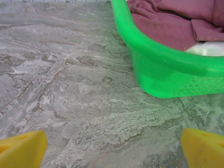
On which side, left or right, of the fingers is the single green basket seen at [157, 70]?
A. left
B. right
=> B. right
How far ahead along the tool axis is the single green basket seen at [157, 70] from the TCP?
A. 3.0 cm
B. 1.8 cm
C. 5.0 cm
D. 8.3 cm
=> C. 5.0 cm
